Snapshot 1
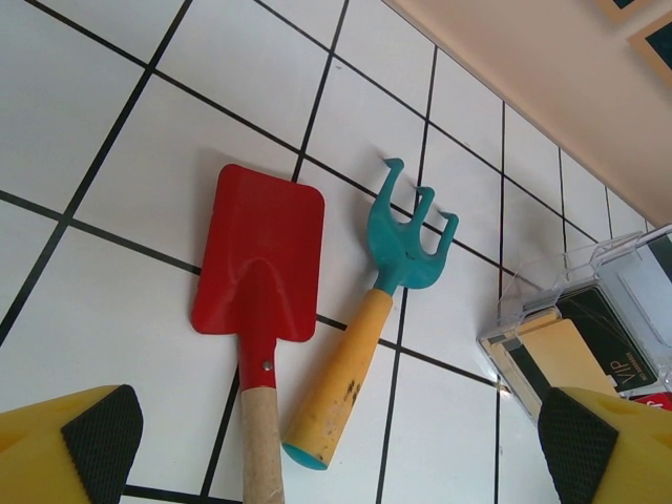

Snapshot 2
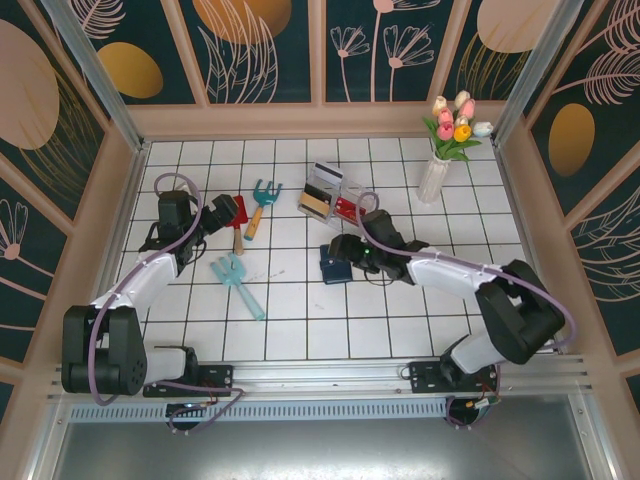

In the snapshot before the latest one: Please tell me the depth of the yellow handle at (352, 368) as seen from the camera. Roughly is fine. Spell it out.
two hundred eighteen millimetres
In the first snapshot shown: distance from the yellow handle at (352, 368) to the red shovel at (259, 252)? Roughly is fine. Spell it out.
seventy-eight millimetres
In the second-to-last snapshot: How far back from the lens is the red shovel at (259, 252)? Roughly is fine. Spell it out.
two hundred twenty millimetres
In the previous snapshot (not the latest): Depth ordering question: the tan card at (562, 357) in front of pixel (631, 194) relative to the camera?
yes
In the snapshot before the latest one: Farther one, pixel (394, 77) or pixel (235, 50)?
pixel (394, 77)
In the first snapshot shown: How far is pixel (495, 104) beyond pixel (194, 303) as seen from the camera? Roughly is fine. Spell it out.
two hundred twenty-four millimetres
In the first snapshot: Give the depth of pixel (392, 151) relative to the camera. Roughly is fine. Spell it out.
three hundred twenty millimetres
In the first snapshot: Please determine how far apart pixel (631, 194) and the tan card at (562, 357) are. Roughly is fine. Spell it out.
three hundred ninety-nine millimetres
